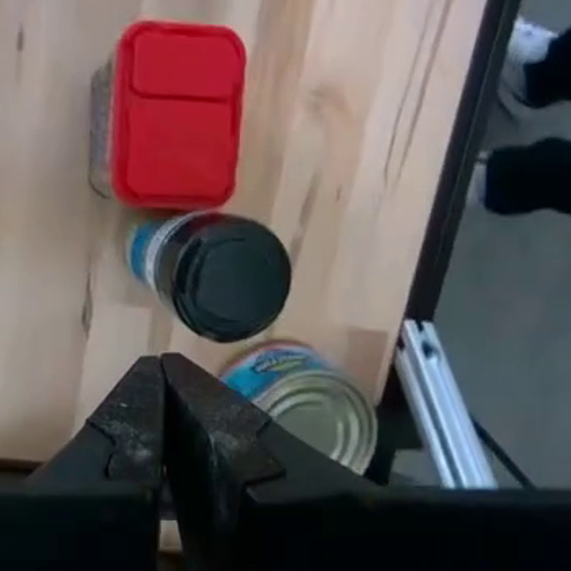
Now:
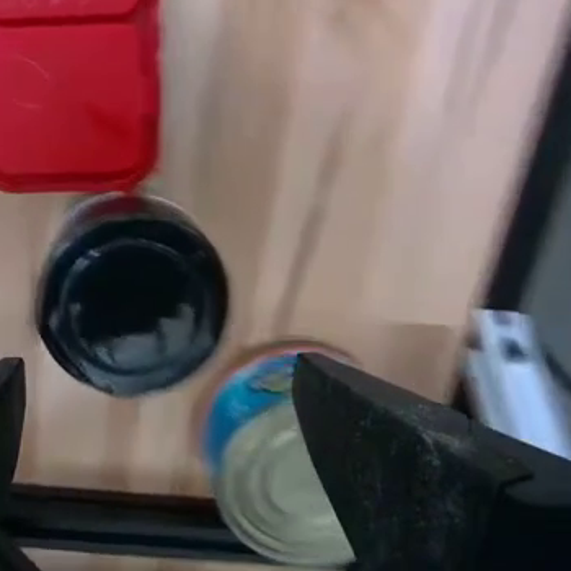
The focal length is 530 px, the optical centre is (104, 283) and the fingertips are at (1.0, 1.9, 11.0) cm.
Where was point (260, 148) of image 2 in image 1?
[260, 193]
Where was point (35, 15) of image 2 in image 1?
[167, 93]
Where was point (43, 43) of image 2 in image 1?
[169, 110]
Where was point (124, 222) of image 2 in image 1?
[235, 227]
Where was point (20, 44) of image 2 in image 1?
[155, 110]
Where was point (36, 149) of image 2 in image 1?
[160, 178]
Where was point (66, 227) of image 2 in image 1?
[172, 233]
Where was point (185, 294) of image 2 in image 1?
[272, 279]
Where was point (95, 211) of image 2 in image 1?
[201, 220]
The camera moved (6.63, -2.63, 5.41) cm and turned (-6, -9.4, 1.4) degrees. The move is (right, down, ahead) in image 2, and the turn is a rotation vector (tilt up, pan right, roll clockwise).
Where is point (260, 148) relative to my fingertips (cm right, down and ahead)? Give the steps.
Same point in image 1: (260, 193)
Lens distortion: small
Without the rotation = (260, 193) rotated by (6, 9.4, -1.4) degrees = (362, 121)
Disparity in x = 362 - 260 = 102 px
Pixels from centre = 362 - 104 = 258 px
Depth = (focal length * move right - pixels from centre * move ahead) / disparity = (530 * 6.63 - 258 * 5.41) / 102 = (3513.9 - 1395.78) / 102 = 2118.12 / 102 = 20.8 cm
Right of the camera = (x - centre x) * depth / focal length = (260 - 104) * 20.8 / 530 = 6.1 cm
Down from the camera = (y - centre y) * depth / focal length = (148 - 283) * 20.8 / 530 = -5.3 cm
From the fingertips = (right, down, depth) - fingertips = (6.1, -5.3, 20.8) - (1.0, 1.9, 11.0) = (5.1, -7.2, 9.8) cm
Is that point where the fingertips would close? no
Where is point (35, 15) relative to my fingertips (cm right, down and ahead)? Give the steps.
Same point in image 1: (167, 93)
Lens distortion: small
Without the rotation = (167, 93) rotated by (6, 9.4, -1.4) degrees = (257, 17)
Disparity in x = 257 - 35 = 222 px
Pixels from centre = 257 - 104 = 153 px
Depth = (focal length * move right - pixels from centre * move ahead) / disparity = (530 * 6.63 - 153 * 5.41) / 222 = (3513.9 - 827.73) / 222 = 2686.17 / 222 = 12.1 cm
Right of the camera = (x - centre x) * depth / focal length = (35 - 104) * 12.1 / 530 = -1.6 cm
Down from the camera = (y - centre y) * depth / focal length = (15 - 283) * 12.1 / 530 = -6.1 cm
From the fingertips = (right, down, depth) - fingertips = (-1.6, -6.1, 12.1) - (1.0, 1.9, 11.0) = (-2.6, -8.0, 1.1) cm
Is that point where the fingertips would close? no
